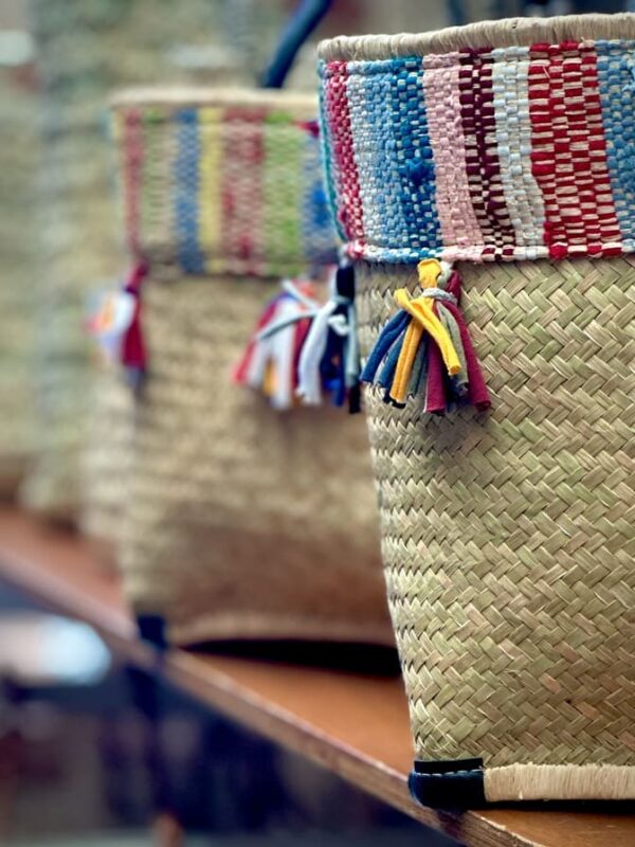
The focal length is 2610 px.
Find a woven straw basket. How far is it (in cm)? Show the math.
Position in the image: (207, 433)
Edges: (199, 90), (267, 636)
Span in pixels = √((267 − 199)² + (636 − 90)²) = 550 px
Actual span ≈ 29.3 cm
Distance from the camera = focal length × actual span ÷ span in pixels = 2610 × 29.3 ÷ 550 = 139.0 cm
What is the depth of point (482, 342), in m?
1.026
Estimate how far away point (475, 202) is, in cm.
101.9
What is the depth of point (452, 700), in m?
1.054
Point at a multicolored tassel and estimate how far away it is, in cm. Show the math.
Position in the image: (429, 347)
Edges: (427, 259), (430, 412)
Span in pixels = √((430 − 427)² + (412 − 259)²) = 153 px
Actual span ≈ 5.9 cm
Distance from the camera = focal length × actual span ÷ span in pixels = 2610 × 5.9 ÷ 153 = 100.6 cm
